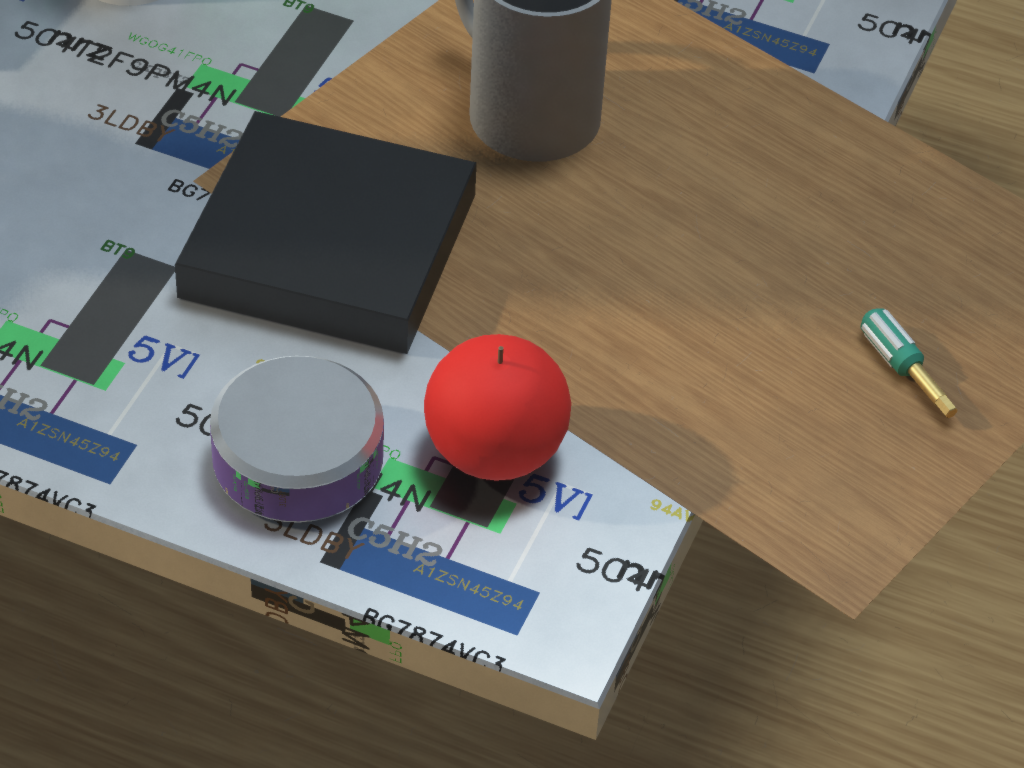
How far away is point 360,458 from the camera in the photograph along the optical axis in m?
1.313

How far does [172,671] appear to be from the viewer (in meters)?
1.996

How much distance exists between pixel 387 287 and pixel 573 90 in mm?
162

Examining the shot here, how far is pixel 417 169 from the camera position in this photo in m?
1.454

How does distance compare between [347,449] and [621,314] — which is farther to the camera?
[621,314]

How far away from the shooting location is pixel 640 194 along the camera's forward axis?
1487 mm

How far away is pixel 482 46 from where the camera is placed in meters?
1.461

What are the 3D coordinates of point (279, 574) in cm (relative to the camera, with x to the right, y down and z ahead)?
(-11.2, 9.2, 130.6)

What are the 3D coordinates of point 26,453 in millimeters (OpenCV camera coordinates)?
(-242, 35, 1349)

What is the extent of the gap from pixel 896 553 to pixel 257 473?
0.315 m

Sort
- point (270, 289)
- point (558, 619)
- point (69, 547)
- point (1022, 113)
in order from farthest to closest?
point (1022, 113) > point (69, 547) > point (270, 289) > point (558, 619)

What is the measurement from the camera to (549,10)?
151.0 cm

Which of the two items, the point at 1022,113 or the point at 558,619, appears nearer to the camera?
the point at 558,619

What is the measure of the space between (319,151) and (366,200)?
0.045 meters

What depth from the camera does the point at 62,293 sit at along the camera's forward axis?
1421mm

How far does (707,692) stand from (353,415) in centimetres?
74.1

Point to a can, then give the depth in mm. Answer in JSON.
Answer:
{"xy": [297, 438], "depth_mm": 1317}

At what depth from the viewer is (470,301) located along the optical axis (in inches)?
56.26
